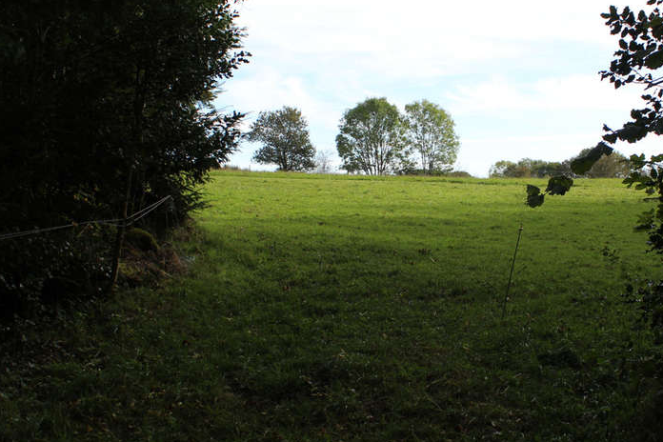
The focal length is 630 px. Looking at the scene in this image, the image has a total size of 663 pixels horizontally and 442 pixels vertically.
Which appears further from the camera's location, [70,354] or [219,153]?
[219,153]

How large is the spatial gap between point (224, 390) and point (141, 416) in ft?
3.10

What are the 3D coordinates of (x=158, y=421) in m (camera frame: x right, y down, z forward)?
(-1.60, 1.90, 6.20)

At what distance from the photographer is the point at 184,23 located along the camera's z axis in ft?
31.0

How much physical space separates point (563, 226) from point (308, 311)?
1175 cm

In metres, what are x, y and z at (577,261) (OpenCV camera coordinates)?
(5.48, 0.91, 13.41)

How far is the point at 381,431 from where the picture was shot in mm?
5973

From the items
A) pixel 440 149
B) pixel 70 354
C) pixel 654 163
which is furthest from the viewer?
pixel 440 149

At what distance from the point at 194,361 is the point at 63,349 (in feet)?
5.06

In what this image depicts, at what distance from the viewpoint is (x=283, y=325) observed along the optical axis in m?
9.30

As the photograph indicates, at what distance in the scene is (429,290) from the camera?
11.4 metres

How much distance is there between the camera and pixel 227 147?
35.4 ft

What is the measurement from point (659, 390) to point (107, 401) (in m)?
5.23

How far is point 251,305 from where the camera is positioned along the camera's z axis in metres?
10.3

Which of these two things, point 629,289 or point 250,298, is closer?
point 629,289

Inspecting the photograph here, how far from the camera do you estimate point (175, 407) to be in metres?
6.50

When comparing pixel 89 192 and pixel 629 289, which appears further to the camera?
pixel 89 192

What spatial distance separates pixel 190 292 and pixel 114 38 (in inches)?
165

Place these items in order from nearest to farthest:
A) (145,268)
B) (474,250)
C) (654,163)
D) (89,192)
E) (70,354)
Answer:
(654,163) → (70,354) → (89,192) → (145,268) → (474,250)

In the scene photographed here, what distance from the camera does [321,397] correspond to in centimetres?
677

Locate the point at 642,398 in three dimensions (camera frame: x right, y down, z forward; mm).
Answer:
(3003, 1725, 5729)

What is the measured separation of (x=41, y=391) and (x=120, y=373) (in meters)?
0.75

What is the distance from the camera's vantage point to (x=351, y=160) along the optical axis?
76930 mm
